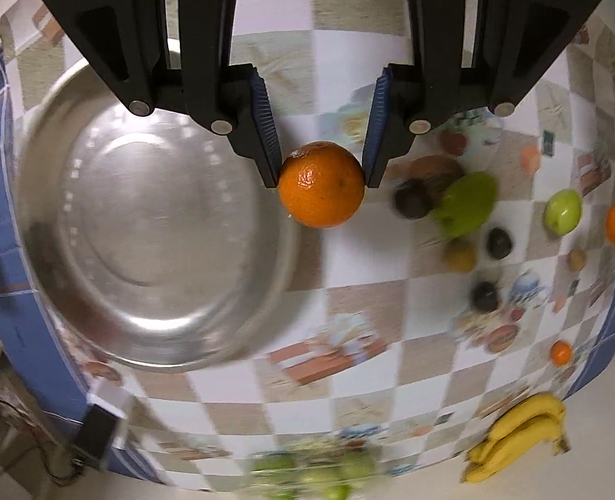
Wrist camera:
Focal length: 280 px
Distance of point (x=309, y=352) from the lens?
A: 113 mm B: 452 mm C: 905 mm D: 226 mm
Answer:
D
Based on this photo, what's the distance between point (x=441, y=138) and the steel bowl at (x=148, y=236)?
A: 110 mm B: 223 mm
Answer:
B
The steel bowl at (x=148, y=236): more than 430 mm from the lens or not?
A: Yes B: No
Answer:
B
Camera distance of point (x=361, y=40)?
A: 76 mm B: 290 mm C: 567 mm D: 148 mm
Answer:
D
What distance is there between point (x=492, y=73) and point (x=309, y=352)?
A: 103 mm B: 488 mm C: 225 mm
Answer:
C
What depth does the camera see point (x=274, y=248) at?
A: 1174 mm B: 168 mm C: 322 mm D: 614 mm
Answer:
B
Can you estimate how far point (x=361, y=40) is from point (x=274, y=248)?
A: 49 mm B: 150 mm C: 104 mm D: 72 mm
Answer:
B
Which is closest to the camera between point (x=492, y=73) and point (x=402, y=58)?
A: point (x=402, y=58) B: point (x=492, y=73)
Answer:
B
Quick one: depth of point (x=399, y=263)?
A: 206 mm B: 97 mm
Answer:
A
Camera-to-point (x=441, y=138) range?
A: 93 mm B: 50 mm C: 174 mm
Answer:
C
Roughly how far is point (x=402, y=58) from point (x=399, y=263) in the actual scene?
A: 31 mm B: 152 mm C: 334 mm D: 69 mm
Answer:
B
